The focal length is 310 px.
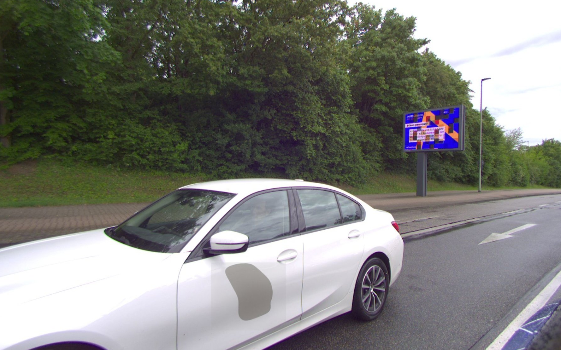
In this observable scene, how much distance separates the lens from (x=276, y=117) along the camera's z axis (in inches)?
712

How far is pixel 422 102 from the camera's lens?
2584cm

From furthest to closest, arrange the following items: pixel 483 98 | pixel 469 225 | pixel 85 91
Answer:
pixel 483 98 → pixel 85 91 → pixel 469 225

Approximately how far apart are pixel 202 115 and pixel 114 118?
4269mm

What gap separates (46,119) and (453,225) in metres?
16.7

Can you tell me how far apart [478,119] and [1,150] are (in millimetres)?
41275

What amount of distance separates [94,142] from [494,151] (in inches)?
1675

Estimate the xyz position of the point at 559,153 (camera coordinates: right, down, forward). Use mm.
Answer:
(55157, -4015, 62350)

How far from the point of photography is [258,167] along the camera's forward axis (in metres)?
19.7

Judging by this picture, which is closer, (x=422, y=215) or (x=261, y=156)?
(x=422, y=215)

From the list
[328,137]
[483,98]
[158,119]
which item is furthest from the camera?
[483,98]

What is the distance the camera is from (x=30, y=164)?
1370 cm

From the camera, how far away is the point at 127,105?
14811mm

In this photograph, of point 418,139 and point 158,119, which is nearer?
point 158,119

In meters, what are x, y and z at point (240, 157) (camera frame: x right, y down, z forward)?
(-2.29, -0.99, 17.93)

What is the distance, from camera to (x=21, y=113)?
43.6 feet

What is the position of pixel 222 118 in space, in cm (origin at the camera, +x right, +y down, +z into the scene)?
(-318, -296, 1701)

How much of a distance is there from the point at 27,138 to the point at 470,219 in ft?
60.7

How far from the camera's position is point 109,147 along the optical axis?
592 inches

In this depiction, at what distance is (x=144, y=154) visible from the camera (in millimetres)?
16159

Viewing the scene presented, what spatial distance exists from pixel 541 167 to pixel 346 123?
176 feet

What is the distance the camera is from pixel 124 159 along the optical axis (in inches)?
582
